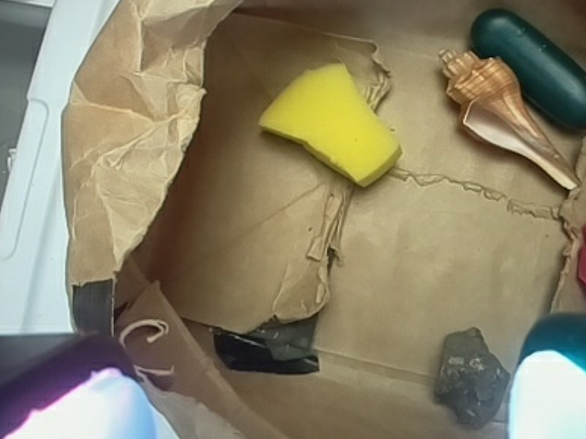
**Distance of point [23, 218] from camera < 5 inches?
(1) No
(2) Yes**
(1) No

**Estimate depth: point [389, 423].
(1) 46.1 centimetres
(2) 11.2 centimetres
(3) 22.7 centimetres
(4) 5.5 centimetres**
(3) 22.7 centimetres

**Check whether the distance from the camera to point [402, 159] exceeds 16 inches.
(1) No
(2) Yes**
(1) No

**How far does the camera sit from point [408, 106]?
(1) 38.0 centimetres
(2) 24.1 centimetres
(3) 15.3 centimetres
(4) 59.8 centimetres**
(2) 24.1 centimetres

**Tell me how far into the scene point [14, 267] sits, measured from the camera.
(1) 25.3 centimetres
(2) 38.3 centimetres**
(1) 25.3 centimetres

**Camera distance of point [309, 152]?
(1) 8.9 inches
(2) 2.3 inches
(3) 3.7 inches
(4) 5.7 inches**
(1) 8.9 inches

